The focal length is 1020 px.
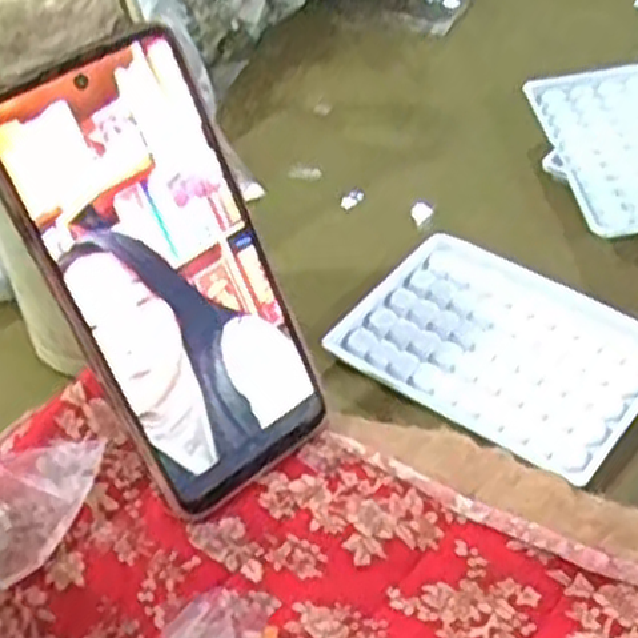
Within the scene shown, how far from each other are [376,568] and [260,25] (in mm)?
379

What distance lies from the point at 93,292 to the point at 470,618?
172 millimetres

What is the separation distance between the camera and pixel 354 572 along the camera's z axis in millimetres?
371

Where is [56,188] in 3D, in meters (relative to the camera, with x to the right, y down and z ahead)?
(-0.085, -0.042, 0.341)

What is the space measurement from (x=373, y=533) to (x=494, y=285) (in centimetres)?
15.0

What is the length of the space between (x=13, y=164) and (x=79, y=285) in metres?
0.044

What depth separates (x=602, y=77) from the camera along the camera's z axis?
1.899 feet

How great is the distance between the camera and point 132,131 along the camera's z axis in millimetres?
355

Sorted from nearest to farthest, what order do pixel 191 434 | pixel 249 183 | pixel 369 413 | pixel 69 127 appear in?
pixel 69 127 < pixel 191 434 < pixel 369 413 < pixel 249 183

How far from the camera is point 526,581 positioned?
0.361m

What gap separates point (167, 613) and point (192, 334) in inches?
3.93

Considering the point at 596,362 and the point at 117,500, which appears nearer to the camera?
the point at 117,500

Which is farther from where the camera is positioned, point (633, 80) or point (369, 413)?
point (633, 80)

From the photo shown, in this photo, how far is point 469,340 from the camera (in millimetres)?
453

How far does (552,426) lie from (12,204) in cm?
22.4

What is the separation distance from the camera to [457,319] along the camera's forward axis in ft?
1.522

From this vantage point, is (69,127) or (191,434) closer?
(69,127)

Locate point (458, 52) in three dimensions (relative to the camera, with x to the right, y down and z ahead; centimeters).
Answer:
(8.6, -16.4, 63.6)

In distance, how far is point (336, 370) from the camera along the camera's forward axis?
0.449 metres

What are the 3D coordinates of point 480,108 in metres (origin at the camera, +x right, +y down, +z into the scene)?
(0.094, -0.122, 0.599)

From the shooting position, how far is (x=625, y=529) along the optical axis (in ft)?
1.232

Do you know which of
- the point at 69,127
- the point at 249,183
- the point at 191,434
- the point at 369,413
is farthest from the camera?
the point at 249,183

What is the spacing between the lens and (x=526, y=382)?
43.3cm
